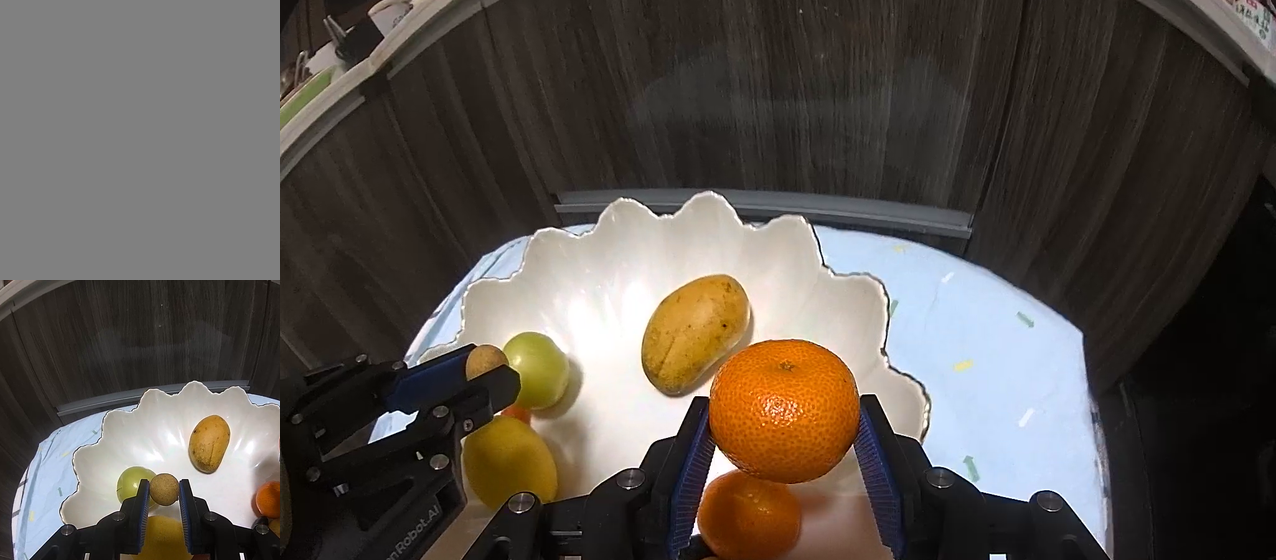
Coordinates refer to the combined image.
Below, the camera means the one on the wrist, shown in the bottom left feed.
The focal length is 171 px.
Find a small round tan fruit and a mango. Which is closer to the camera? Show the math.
Small round tan fruit: at (164, 489), depth ≈ 11.0 cm
Mango: at (208, 444), depth ≈ 19.8 cm
Depths: 11.0 < 19.8
Closer to the camera: small round tan fruit
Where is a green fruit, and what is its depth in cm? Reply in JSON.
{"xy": [130, 483], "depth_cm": 15.8}
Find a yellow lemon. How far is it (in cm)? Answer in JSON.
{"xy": [163, 543], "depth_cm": 11.8}
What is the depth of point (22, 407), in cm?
38.3
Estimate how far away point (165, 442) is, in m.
0.228
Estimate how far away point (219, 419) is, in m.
0.212
